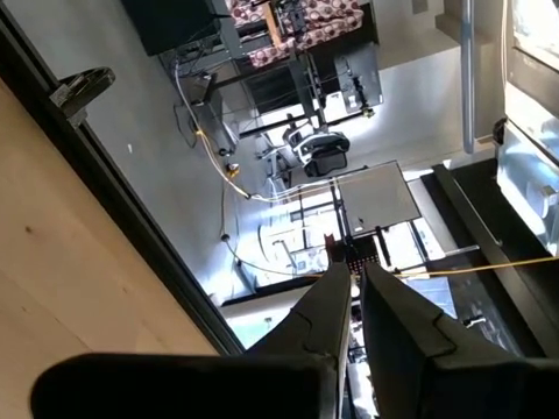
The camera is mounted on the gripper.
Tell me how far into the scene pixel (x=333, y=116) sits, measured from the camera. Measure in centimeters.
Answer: approximately 308.7 cm
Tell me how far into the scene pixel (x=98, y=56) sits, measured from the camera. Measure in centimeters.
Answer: approximately 188.5 cm
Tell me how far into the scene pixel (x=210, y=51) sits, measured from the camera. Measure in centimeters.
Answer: approximately 265.8 cm
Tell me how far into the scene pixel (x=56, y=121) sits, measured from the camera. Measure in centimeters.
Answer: approximately 26.5 cm
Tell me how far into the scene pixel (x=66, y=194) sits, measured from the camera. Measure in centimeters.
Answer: approximately 27.1 cm
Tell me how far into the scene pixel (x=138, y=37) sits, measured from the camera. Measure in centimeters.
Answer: approximately 233.6 cm
